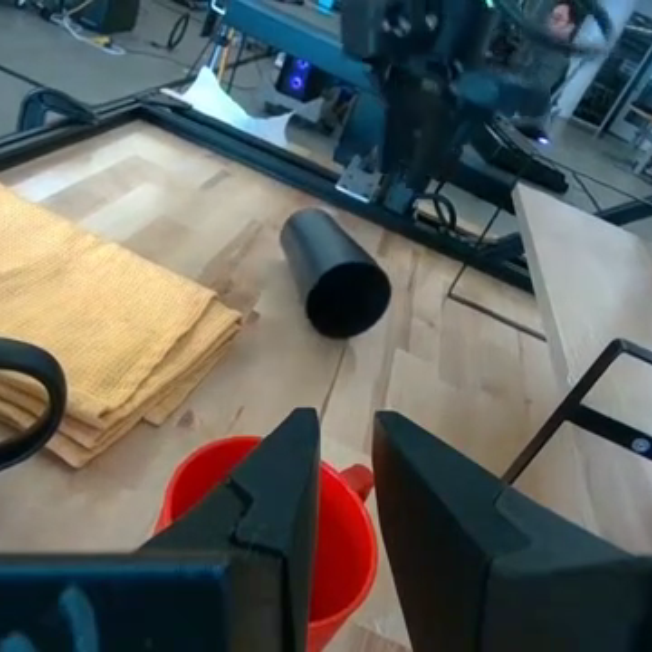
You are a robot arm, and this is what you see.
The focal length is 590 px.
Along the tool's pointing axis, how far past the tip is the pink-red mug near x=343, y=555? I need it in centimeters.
9.0 cm
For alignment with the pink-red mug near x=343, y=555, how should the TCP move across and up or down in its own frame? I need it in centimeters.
right 0.8 cm, down 10.5 cm
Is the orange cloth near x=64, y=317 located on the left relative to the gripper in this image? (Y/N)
Y
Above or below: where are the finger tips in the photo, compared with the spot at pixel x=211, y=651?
above
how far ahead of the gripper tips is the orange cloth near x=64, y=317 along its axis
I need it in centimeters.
27.2 cm
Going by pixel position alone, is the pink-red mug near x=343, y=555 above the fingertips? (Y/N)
N
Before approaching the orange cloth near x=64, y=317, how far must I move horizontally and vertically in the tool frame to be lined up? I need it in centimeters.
left 16.5 cm, down 6.9 cm
